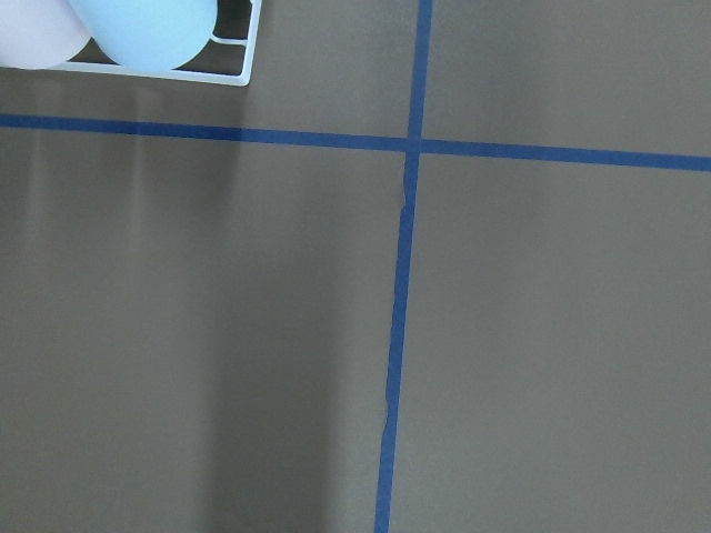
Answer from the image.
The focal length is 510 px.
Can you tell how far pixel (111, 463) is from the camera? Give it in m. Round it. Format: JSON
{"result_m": 0.37}
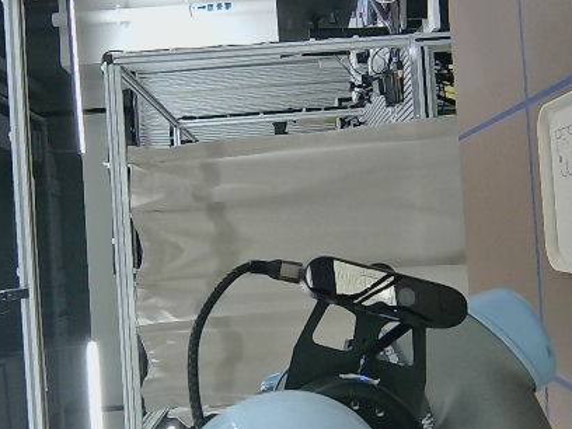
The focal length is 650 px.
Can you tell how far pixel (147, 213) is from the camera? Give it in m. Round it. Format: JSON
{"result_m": 1.97}
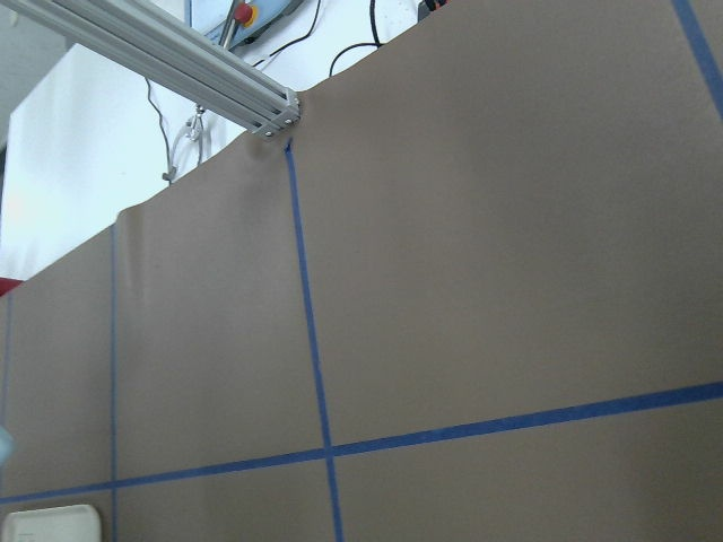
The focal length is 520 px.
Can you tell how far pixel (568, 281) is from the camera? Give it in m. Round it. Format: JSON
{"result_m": 0.40}
